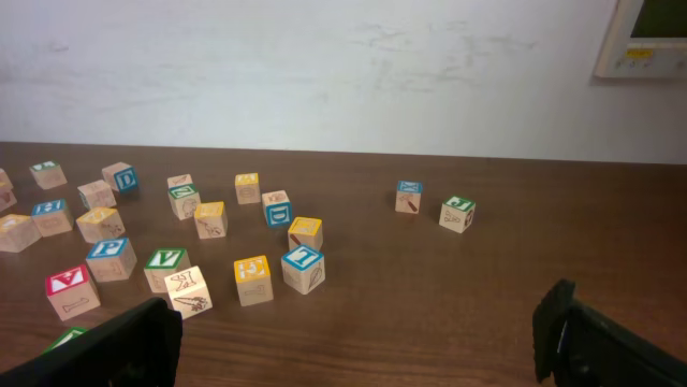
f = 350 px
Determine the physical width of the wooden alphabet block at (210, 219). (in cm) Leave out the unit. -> 3.5
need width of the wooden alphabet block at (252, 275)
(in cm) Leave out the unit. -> 3.0
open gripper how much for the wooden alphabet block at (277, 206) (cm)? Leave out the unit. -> 3.4
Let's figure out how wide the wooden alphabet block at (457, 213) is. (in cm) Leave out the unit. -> 3.9
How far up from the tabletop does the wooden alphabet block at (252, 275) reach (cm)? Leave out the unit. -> 3.2
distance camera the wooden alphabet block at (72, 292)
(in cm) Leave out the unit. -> 30.4
